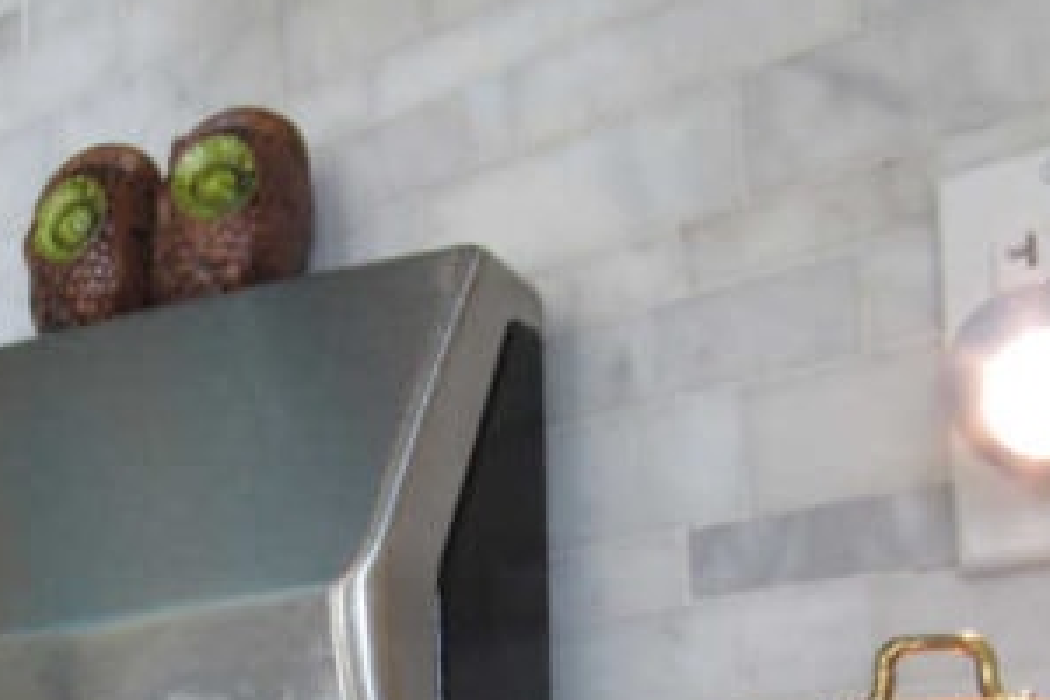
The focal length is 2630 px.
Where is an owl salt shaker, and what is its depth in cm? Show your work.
Pixel: (232, 204)
Edges: (187, 299), (278, 113)
Size in pixels = √((278 − 187)² + (299 − 113)²) = 207 px
Real size ≈ 8.0 cm
Depth = focal length × real size ÷ size in pixels = 2630 × 8.0 ÷ 207 = 101.6 cm
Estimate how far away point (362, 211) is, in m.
1.064
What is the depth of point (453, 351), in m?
0.909
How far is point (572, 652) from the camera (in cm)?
96.2
